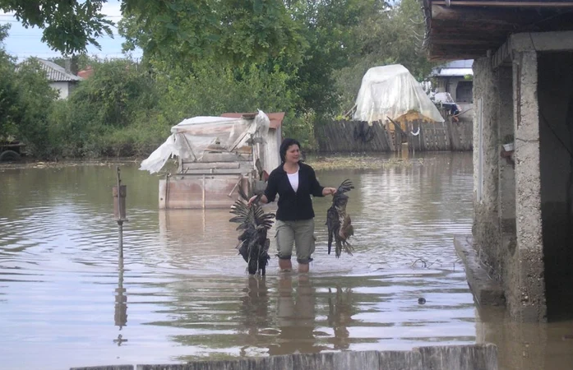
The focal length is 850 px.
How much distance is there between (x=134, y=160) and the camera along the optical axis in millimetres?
36159

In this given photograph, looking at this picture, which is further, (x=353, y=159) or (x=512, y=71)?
(x=353, y=159)

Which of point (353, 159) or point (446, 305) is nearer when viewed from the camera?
point (446, 305)

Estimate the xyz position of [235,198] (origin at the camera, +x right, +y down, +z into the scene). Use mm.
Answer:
(-1080, 287, 17969)

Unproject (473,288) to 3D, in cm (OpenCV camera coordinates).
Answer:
(203, 112, 920)

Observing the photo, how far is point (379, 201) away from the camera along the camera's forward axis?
19.0 m

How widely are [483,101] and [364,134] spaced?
29653 millimetres

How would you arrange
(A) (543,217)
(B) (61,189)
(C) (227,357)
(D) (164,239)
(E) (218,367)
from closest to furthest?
(E) (218,367) < (C) (227,357) < (A) (543,217) < (D) (164,239) < (B) (61,189)

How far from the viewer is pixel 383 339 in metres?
7.30

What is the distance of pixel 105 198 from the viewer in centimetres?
2069

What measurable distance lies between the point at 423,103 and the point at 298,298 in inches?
1474

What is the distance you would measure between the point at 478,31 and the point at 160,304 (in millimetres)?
4223

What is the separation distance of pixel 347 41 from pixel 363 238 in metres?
27.9

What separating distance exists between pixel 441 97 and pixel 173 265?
46602 mm

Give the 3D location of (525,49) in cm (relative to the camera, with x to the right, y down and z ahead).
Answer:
(209, -118, 739)

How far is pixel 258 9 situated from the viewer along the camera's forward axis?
7.33 metres

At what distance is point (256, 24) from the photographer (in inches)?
308

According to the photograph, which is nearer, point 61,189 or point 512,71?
point 512,71

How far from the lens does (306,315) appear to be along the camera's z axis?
27.3ft

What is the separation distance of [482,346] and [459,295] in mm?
5220

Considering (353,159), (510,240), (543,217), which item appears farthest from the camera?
(353,159)

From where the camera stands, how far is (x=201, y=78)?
3085cm

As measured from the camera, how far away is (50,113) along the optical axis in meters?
38.7
